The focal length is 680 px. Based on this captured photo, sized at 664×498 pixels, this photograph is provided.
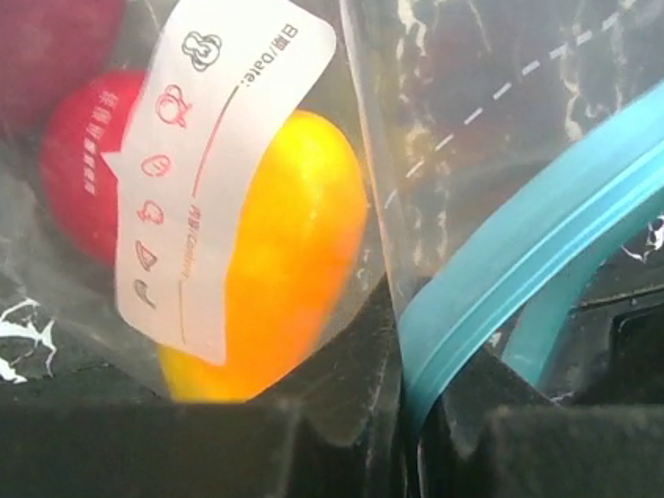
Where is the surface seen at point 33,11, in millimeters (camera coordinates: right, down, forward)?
(-111, -89, 264)

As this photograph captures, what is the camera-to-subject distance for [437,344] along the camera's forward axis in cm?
9.1

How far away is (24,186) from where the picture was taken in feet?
0.933

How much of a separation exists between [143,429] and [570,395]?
499 mm

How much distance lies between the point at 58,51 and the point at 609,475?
0.277m

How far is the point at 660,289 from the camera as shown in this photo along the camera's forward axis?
543mm

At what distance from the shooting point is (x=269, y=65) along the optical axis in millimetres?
198

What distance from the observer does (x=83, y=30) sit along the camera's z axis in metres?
0.266

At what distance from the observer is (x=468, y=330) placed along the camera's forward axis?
0.090 meters

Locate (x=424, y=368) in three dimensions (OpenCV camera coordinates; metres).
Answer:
(0.013, 0.016, 0.091)

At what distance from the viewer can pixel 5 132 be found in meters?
0.279

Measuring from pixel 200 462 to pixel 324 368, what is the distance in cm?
6.1

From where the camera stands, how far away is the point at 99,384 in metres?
0.336

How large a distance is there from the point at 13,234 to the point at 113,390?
90mm
